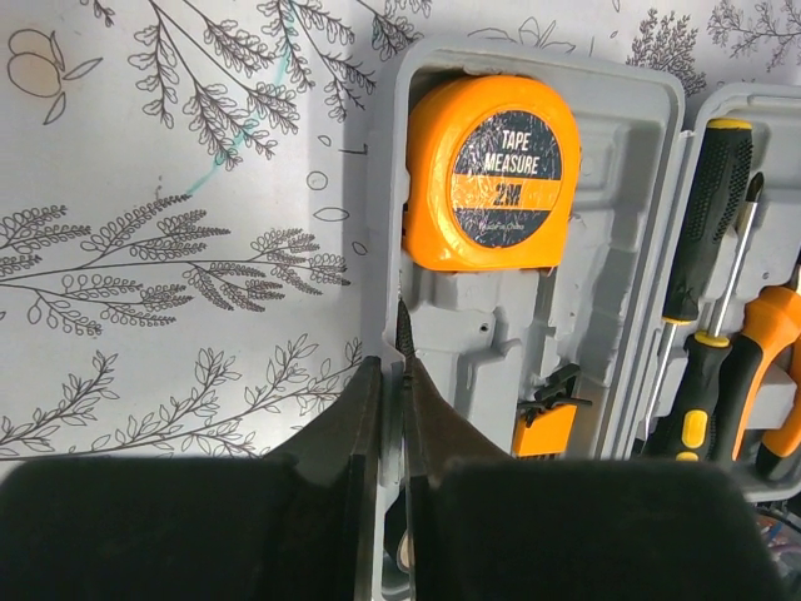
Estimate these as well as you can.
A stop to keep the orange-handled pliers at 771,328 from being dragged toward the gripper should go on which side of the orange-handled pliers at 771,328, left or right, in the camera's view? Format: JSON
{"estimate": "left"}
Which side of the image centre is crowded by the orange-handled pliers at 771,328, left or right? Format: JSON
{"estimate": "right"}
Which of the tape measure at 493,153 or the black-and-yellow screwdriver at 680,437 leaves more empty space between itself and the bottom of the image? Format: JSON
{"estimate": "the tape measure"}
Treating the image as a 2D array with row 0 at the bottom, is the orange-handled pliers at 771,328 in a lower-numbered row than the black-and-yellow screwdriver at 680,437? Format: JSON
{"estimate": "no"}
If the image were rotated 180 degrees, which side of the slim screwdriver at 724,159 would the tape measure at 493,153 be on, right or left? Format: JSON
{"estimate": "right"}
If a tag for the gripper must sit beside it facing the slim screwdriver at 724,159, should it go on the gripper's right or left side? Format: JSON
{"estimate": "right"}
